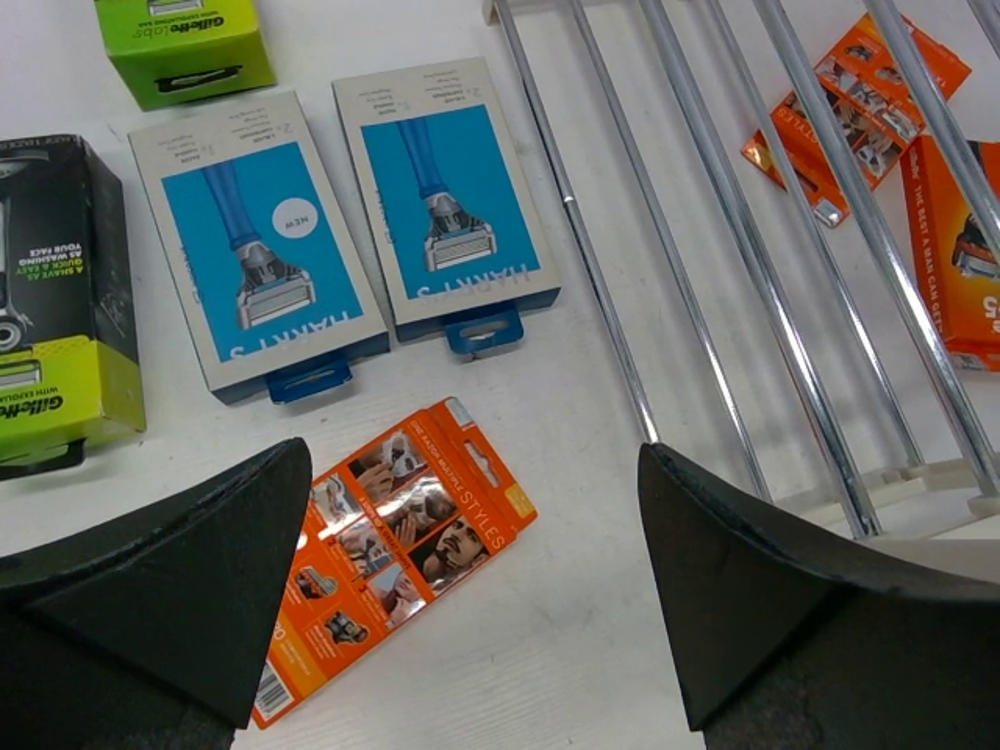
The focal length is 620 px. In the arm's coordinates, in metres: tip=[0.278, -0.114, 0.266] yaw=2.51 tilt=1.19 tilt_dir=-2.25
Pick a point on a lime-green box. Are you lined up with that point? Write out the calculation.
Lime-green box: at (178, 50)
Where the gripper would land if lowered straight down: (445, 522)
Gap right in the picture: about -0.187 m
Gap up in the picture: about 0.295 m
Picture right, in the arm's axes = (cos(yaw), sin(yaw)) = (cos(2.51), sin(2.51)) = (-0.807, 0.590)
Picture up, in the arm's axes = (-sin(yaw), cos(yaw)) = (-0.590, -0.807)
Move = gap right * picture right + gap up * picture up = -0.187 * (-0.807, 0.590) + 0.295 * (-0.590, -0.807) = (-0.023, -0.348) m
Goal = tip + move = (0.278, -0.114) + (-0.023, -0.348) = (0.255, -0.462) m
Length of the move = sqrt((-0.023)^2 + (-0.348)^2) = 0.349 m
Lined up (within 0.02 m)? 0.349 >= 0.02, so no
